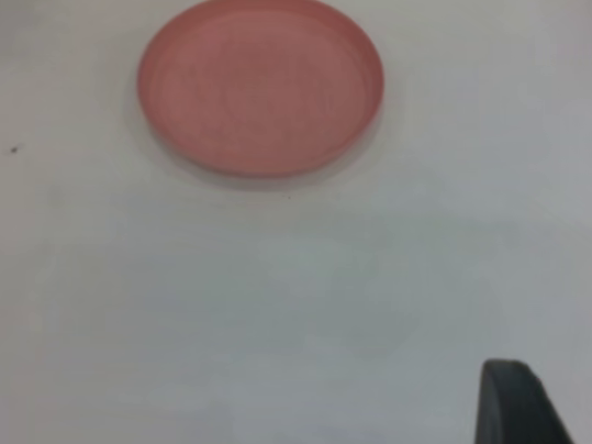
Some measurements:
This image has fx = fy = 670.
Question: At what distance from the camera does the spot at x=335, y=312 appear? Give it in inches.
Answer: approx. 18.8 inches

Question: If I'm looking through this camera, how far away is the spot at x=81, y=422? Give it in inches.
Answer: approx. 17.0 inches

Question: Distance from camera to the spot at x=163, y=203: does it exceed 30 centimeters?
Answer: yes

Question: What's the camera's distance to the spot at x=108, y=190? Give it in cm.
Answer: approx. 53.2 centimeters

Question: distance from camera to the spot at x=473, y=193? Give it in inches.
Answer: approx. 21.1 inches

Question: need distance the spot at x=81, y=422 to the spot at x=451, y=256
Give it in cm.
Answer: approx. 28.5 centimeters

